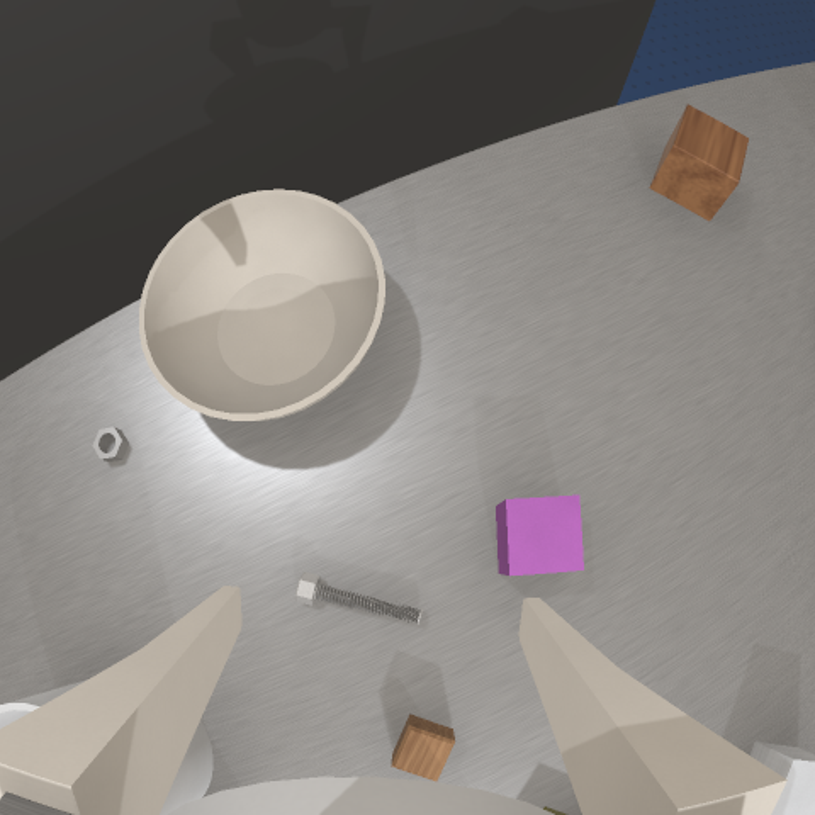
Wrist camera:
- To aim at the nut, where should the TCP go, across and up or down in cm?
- 14.8 cm left and 3.0 cm up.
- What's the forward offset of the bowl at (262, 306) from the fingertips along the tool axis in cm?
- Approx. 14.6 cm.
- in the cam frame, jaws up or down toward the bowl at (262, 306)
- Up.
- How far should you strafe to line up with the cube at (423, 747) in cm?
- 1.6 cm right.
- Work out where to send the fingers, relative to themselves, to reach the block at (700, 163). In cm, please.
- 17.3 cm right, 18.2 cm up and 12.6 cm forward.
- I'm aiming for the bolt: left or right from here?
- Left.
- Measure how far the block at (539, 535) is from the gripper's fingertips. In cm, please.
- Approx. 9.8 cm.
